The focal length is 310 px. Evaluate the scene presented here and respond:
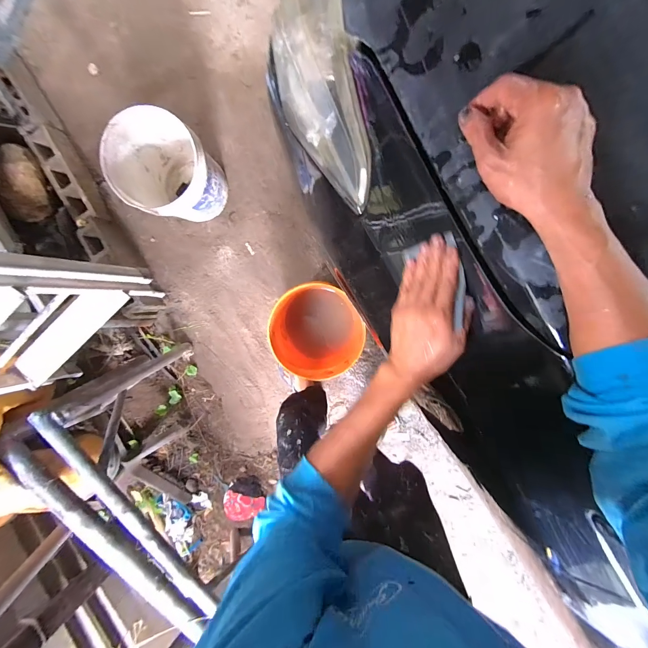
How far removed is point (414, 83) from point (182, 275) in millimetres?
1163

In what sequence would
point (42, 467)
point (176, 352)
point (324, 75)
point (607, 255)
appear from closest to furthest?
point (607, 255)
point (324, 75)
point (42, 467)
point (176, 352)

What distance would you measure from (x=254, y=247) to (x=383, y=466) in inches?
37.06

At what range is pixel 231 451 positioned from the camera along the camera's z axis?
1354 millimetres

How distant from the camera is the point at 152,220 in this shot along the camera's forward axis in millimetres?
1241

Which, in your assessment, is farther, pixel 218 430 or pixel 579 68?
pixel 218 430

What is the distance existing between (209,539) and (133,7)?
7.580 feet

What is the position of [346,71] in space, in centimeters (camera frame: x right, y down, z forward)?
(3.1, -34.5, 42.1)

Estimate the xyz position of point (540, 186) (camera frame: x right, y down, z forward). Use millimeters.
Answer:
(174, -110, 247)

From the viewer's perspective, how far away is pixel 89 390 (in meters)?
1.200

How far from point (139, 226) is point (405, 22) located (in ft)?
4.025

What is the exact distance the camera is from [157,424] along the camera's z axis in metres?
1.344

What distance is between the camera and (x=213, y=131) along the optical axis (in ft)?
3.988

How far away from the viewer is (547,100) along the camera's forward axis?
230 mm

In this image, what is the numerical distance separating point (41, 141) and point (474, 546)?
2498 millimetres

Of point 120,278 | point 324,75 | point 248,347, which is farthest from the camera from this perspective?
point 248,347

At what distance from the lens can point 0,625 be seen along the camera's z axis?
38.24 inches

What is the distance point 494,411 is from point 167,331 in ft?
4.109

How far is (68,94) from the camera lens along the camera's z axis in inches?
48.92

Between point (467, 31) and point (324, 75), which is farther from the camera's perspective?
point (324, 75)

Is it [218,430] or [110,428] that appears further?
[218,430]

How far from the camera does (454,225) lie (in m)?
0.355

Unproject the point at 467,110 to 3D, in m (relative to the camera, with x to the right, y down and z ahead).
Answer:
(0.130, -0.194, 0.279)
